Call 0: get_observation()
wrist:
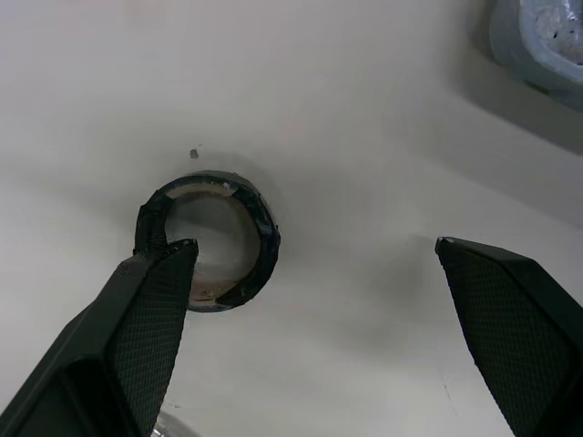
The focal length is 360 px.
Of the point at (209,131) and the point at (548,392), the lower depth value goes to the point at (548,392).
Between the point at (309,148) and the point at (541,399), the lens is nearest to the point at (541,399).
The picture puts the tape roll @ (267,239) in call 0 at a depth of 113 mm.
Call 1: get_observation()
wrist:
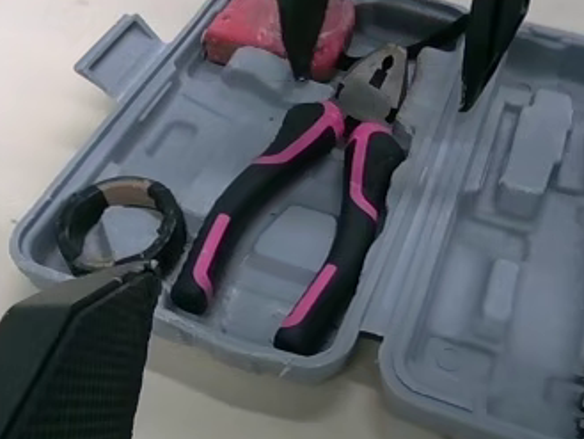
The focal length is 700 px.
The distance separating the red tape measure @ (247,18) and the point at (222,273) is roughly 128 mm.
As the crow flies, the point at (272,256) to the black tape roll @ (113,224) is 57 mm.
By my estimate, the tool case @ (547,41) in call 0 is 92 mm from the camera.
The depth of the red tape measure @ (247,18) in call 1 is 309 mm.
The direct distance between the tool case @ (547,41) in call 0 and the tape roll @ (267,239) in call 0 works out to 94 mm.
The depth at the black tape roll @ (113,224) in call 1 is 249 mm.
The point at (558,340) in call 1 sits 217 mm from the camera.
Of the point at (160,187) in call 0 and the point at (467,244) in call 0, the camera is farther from the point at (160,187) in call 0.
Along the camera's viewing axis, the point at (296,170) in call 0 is 117 mm out.
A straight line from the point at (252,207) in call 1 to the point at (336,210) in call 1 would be 32 mm long.
